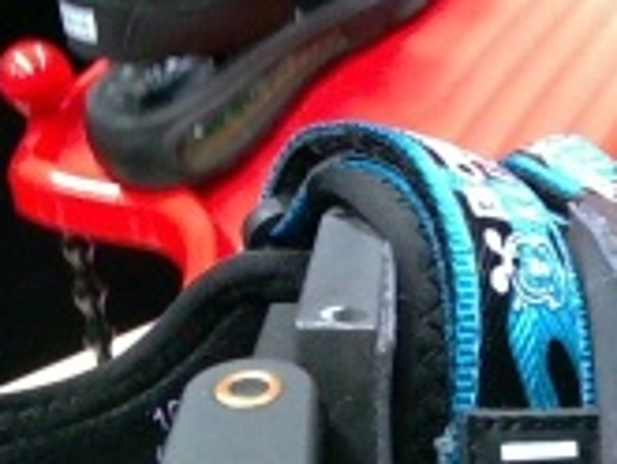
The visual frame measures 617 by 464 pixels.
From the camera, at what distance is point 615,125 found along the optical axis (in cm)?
23.6

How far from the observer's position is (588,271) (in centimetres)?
8.7

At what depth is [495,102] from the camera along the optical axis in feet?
0.89

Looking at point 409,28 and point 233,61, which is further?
point 409,28

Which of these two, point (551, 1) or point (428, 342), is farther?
point (551, 1)

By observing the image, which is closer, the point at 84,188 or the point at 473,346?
the point at 473,346

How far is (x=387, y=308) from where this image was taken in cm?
8.1

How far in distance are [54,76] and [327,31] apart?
0.458ft

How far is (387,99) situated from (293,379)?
243mm

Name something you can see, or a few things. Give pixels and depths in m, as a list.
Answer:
- blue strap (491, 312): 0.083 m

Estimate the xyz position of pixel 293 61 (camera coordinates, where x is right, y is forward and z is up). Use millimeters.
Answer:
(-5, 312, 65)

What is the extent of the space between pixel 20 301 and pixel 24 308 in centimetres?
1.6

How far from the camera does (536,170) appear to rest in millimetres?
122

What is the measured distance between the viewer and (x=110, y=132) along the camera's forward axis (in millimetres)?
309

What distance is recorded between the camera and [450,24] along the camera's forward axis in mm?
316

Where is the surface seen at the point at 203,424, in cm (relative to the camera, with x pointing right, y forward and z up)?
(-0.8, 6.6, -1.5)

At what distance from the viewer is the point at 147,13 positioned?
27.5 cm
